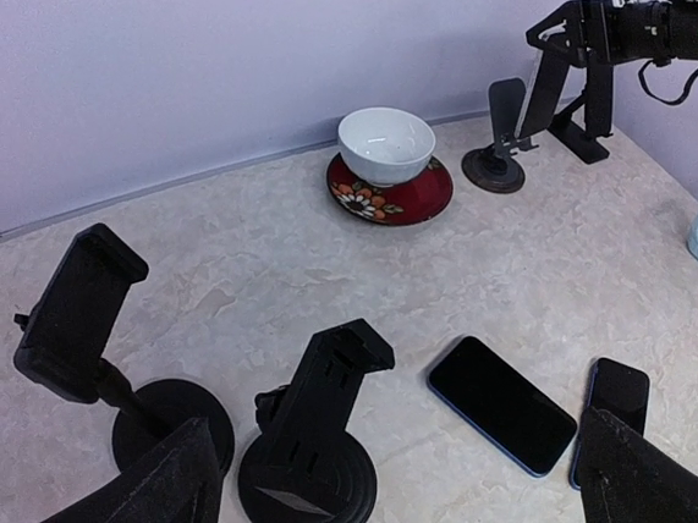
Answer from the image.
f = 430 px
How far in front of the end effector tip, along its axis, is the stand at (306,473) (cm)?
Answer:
1.4 centimeters
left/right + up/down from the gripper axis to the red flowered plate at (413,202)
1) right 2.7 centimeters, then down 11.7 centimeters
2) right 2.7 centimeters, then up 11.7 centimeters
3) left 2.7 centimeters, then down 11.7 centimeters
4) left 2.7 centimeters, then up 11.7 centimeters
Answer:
1
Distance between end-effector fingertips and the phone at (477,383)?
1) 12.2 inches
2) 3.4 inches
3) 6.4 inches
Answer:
1
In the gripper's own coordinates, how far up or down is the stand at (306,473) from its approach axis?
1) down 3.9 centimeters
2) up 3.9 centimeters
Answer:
1
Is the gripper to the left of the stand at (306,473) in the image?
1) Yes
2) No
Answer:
2
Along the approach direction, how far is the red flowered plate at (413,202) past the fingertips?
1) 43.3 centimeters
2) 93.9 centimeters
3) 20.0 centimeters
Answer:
1
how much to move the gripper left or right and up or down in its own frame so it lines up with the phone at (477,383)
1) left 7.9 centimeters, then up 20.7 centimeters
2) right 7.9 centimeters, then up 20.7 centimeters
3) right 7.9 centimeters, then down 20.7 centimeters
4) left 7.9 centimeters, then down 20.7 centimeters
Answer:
3
